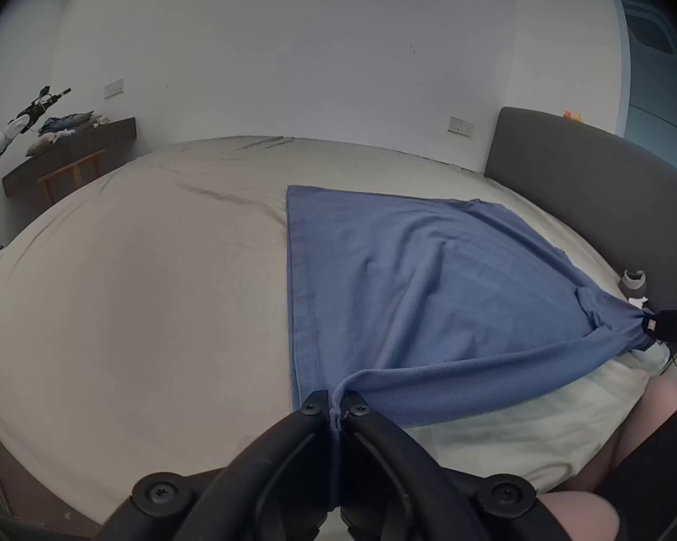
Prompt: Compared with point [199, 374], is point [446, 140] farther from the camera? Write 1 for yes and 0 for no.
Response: 1

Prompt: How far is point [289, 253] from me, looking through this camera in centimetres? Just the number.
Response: 29.2

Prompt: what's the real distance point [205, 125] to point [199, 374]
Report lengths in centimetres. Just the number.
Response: 147.1

